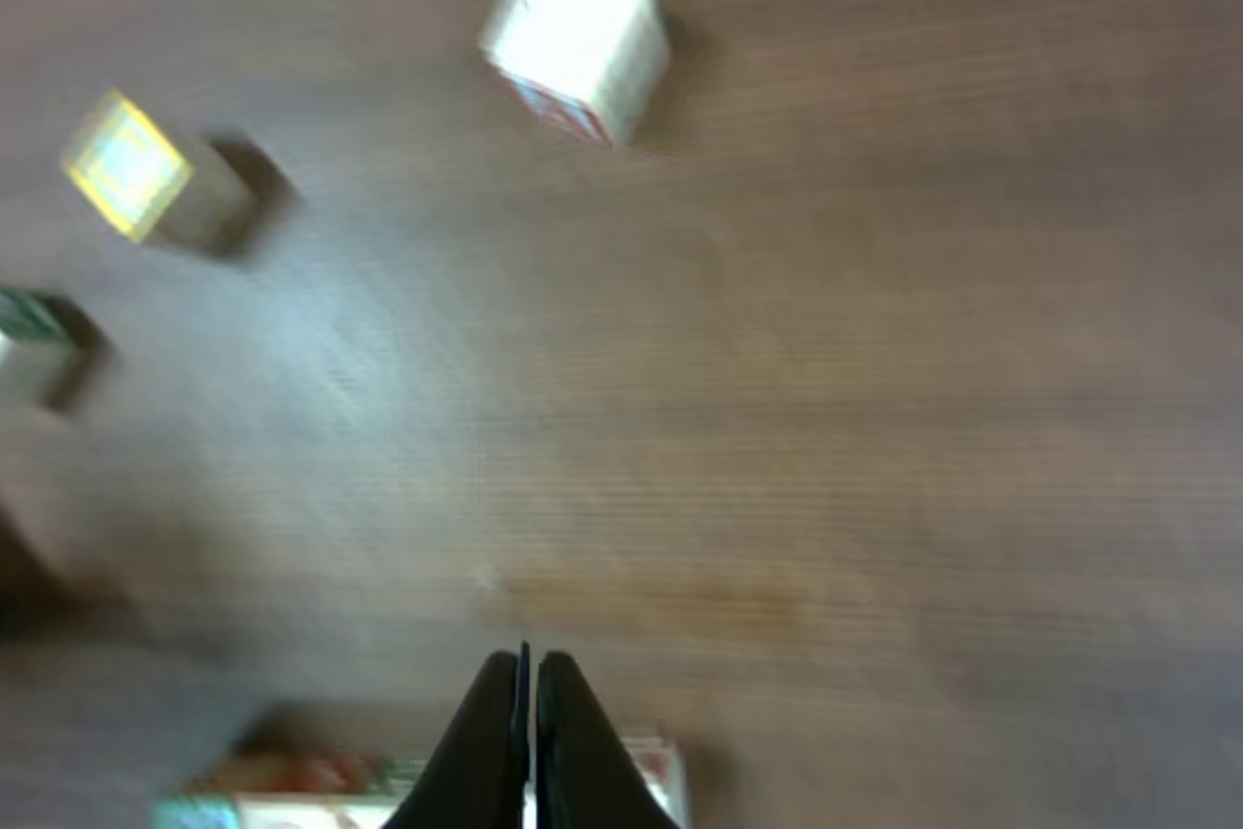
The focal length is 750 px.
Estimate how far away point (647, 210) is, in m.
0.203
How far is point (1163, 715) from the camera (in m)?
0.170
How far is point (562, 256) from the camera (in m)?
0.209
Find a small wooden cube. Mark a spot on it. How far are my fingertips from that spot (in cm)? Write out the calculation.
Where the fingertips would meet: pixel (530, 686), depth ≈ 9.5 cm
Small wooden cube: pixel (166, 192), depth ≈ 21.3 cm
Forward = object depth - fingertip depth = 21.3 - 9.5 = 11.8 cm
Right of the fingertips ≈ -10.4 cm
Down from the fingertips ≈ -9.8 cm
Straight-line distance = sqrt(forward^2 + right^2 + down^2) = sqrt(11.8^2 + (-10.4)^2 + (-9.8)^2) = 18.5 cm
